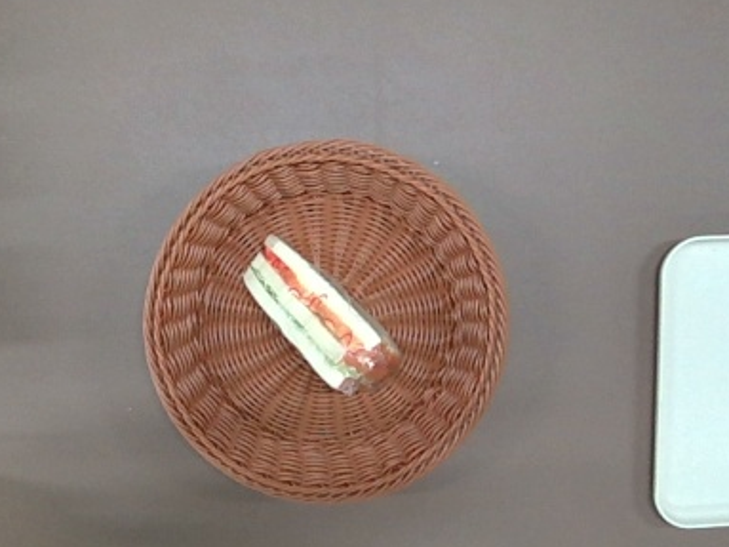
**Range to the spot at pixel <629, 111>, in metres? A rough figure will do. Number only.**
0.63

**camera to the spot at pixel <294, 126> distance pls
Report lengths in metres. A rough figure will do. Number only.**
0.61

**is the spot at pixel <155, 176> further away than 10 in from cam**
yep

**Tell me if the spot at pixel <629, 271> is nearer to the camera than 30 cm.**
nope

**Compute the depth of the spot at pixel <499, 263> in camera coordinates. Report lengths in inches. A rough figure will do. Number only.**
24

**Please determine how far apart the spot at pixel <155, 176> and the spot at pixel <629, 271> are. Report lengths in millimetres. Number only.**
403

